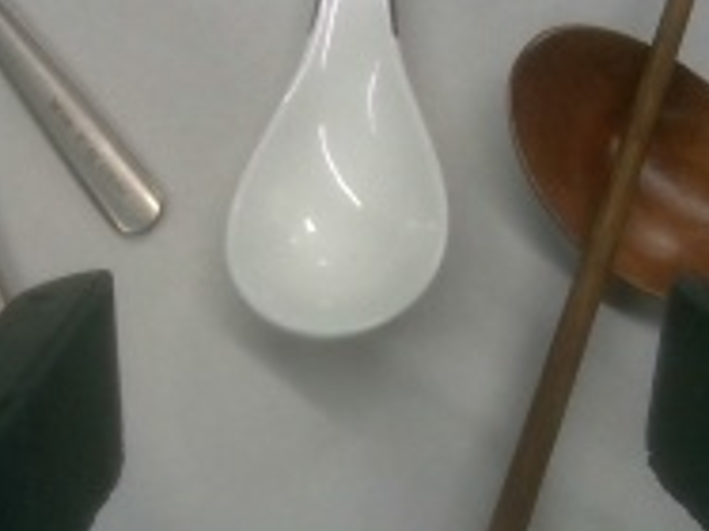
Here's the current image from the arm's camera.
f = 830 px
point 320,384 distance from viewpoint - 16.7 cm
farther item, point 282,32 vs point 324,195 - Point 282,32
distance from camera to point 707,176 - 15.8 cm
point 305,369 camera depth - 16.8 cm
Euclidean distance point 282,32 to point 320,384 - 8.1 cm
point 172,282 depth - 17.5 cm
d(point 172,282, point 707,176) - 10.8 cm
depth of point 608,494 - 15.7 cm
